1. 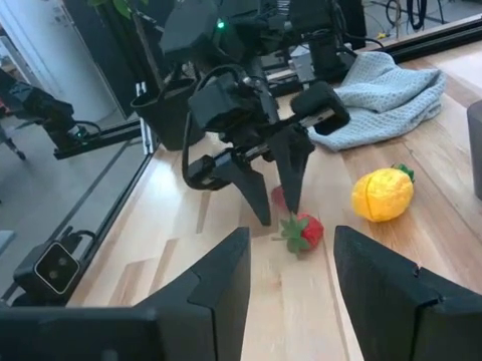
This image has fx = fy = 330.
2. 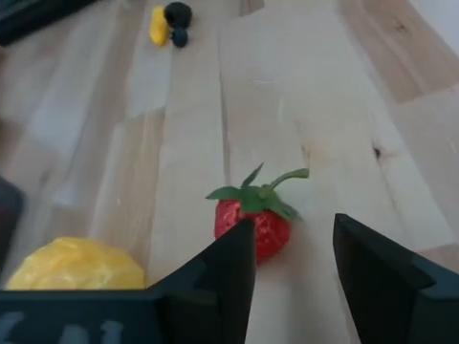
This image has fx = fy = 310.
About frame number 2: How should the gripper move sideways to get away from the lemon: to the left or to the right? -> right
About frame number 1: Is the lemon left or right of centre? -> right
